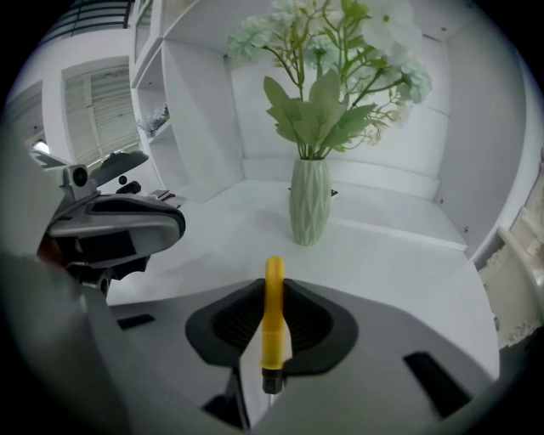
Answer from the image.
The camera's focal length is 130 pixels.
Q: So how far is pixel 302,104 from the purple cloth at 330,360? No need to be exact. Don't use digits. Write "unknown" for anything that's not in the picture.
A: unknown
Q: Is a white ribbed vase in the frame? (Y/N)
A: Y.
